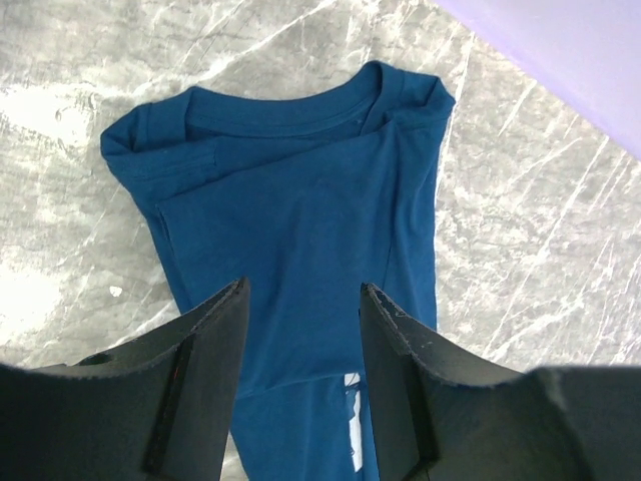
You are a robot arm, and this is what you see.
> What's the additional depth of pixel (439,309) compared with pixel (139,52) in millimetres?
162
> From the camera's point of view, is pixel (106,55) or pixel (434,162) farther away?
pixel (434,162)
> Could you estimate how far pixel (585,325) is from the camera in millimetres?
523
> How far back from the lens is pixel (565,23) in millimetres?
290
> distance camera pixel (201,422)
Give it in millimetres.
93
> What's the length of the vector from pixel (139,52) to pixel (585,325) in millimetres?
594
